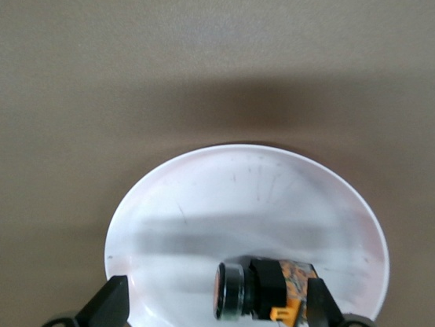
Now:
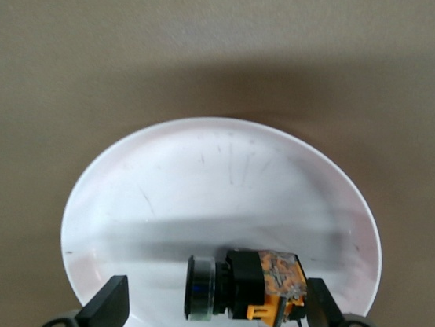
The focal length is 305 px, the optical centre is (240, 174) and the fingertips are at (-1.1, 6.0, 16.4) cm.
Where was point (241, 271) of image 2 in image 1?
[265, 277]
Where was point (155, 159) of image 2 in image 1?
[192, 177]
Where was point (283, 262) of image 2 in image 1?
[301, 270]
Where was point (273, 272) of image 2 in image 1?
[293, 279]
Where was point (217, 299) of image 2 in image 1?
[246, 301]
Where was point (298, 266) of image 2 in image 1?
[314, 274]
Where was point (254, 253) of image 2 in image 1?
[275, 262]
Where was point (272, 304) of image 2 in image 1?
[293, 307]
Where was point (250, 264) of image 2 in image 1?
[272, 272]
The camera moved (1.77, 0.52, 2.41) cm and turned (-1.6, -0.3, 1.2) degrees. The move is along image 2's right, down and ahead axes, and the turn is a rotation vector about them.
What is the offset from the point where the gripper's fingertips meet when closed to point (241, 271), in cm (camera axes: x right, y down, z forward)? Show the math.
Same point in image 1: (265, 277)
Lens distortion: small
With the camera's turn undone = (265, 277) rotated by (1.6, 0.3, -1.2) degrees = (268, 267)
Parallax in x = 268 - 241 = 27 px
Pixels from centre = 268 - 240 = 28 px
Depth = (focal length * move right - pixels from centre * move ahead) / parallax = (305 * 1.77 - 28 * 2.41) / 27 = (539.85 - 67.48) / 27 = 472.37 / 27 = 17.5 cm
Right of the camera = (x - centre x) * depth / focal length = (241 - 240) * 17.5 / 305 = 0.1 cm
Down from the camera = (y - centre y) * depth / focal length = (271 - 174) * 17.5 / 305 = 5.6 cm
Offset = (right, down, depth) - fingertips = (0.1, 5.6, 17.5) - (-1.1, 6.0, 16.4) = (1.2, -0.4, 1.1) cm
Would the fingertips close on that exact spot? maybe
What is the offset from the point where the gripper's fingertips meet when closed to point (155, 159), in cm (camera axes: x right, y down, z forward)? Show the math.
Same point in image 1: (192, 177)
Lens distortion: small
With the camera's turn undone = (192, 177) rotated by (1.6, 0.3, -1.2) degrees = (194, 169)
Parallax in x = 194 - 155 = 39 px
Pixels from centre = 194 - 240 = -46 px
Depth = (focal length * move right - pixels from centre * move ahead) / parallax = (305 * 1.77 - (-46) * 2.41) / 39 = (539.85 - (-110.86)) / 39 = 650.71 / 39 = 16.7 cm
Right of the camera = (x - centre x) * depth / focal length = (155 - 240) * 16.7 / 305 = -4.7 cm
Down from the camera = (y - centre y) * depth / focal length = (159 - 174) * 16.7 / 305 = -0.8 cm
Offset = (right, down, depth) - fingertips = (-4.7, -0.8, 16.7) - (-1.1, 6.0, 16.4) = (-3.6, -6.8, 0.3) cm
Would the fingertips close on that exact spot? no
